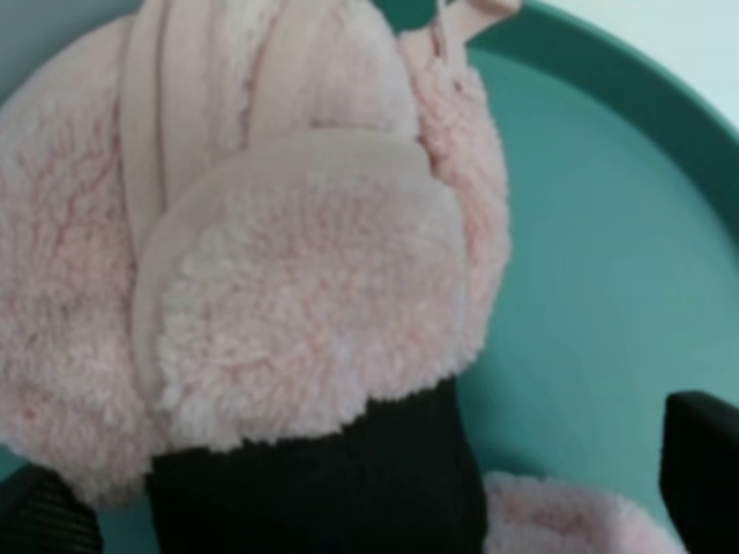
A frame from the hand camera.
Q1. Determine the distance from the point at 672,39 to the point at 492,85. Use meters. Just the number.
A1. 0.043

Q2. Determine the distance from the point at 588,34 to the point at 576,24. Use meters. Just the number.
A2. 0.003

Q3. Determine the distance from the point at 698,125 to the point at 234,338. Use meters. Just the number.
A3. 0.108

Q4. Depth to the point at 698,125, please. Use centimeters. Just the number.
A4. 14.8

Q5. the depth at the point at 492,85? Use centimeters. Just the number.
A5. 15.3

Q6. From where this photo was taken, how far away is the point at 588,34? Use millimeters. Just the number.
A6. 147

